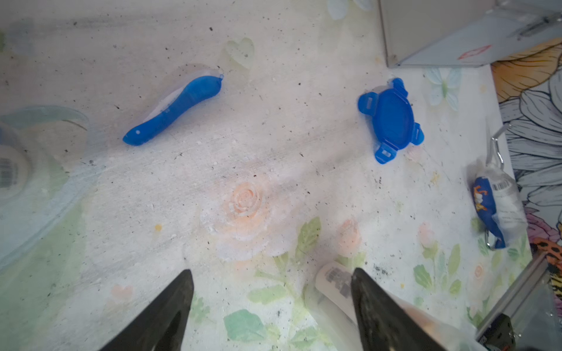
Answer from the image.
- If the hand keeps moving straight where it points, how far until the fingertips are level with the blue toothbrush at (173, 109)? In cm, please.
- ~12.8 centimetres
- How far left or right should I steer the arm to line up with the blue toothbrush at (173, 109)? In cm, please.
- left by 9.5 centimetres
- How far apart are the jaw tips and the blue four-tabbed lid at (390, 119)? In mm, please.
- ~286 millimetres
